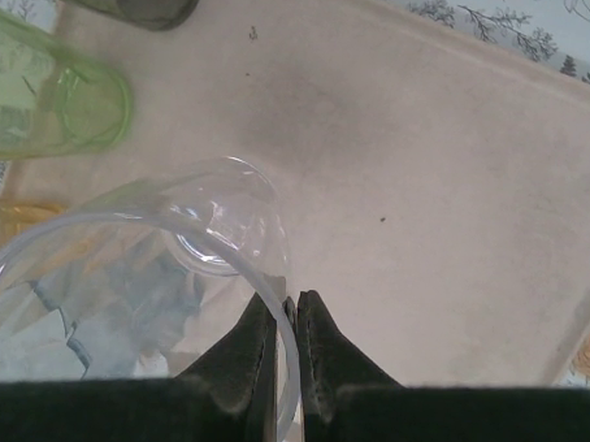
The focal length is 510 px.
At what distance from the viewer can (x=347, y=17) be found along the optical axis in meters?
0.309

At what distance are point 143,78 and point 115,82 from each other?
0.021m

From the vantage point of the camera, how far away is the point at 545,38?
287 millimetres

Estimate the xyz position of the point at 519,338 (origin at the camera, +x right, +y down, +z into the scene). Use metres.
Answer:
(0.133, 0.070, 0.299)

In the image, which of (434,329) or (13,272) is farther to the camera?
(434,329)

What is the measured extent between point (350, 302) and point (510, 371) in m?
0.103

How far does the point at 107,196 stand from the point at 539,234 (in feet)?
0.839

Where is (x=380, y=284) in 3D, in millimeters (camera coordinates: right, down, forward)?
(53, 39, 316)

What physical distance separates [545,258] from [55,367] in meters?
0.260

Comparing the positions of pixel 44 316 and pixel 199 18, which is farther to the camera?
pixel 199 18

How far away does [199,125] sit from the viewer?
1.101ft

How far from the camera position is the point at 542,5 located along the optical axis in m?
0.287

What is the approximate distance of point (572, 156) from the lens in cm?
28.6

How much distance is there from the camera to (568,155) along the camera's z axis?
0.939ft

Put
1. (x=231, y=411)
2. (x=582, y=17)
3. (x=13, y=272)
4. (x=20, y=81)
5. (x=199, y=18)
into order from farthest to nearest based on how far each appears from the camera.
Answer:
(x=199, y=18)
(x=582, y=17)
(x=20, y=81)
(x=13, y=272)
(x=231, y=411)

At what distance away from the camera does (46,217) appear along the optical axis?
1.127 feet

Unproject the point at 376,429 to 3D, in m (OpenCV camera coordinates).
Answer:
(0.005, 0.014, 0.034)

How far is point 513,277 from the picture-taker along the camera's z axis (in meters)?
0.297

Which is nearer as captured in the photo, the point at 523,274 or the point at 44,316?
the point at 44,316

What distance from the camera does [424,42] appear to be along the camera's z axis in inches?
11.80

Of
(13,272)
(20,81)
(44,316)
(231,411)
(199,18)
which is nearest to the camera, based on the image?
(231,411)

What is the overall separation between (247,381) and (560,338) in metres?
0.272

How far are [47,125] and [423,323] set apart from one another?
9.45 inches
